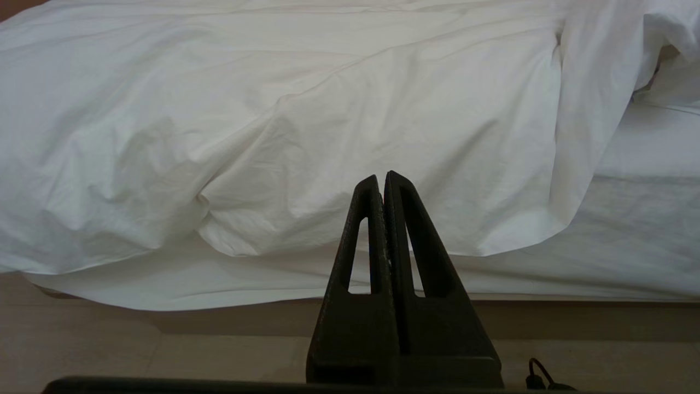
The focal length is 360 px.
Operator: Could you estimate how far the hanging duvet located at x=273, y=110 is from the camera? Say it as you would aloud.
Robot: Fourteen inches
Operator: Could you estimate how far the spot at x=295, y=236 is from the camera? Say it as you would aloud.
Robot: Fourteen inches
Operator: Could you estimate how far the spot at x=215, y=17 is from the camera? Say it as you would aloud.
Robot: Eighteen inches
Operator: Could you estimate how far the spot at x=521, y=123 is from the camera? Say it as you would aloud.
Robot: Fourteen inches
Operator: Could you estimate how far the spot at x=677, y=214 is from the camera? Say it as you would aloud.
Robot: Seventeen inches
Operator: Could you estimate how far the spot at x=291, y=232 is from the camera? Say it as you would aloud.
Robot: Fourteen inches
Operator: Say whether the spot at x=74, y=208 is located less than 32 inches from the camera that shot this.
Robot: Yep
